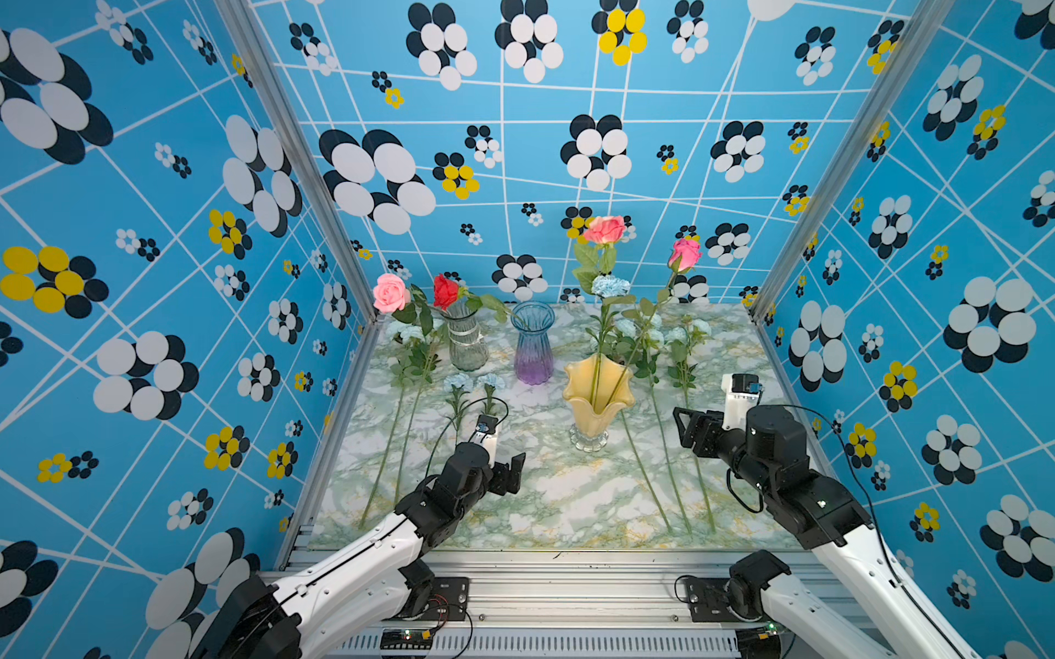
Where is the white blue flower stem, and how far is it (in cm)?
(654, 495), 87.6 cm
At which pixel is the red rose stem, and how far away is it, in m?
(447, 290), 0.847 m
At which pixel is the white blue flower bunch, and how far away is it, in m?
(658, 411), 1.003 m
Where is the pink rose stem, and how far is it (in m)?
(390, 295), 0.680 m
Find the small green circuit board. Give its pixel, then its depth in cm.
(389, 639), 73.2 cm
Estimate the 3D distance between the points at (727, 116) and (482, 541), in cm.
101.8
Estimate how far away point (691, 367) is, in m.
1.088
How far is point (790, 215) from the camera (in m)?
1.015
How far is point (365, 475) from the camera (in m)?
0.911
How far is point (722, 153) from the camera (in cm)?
90.7
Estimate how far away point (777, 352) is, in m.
1.182
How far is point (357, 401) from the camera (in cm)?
104.1
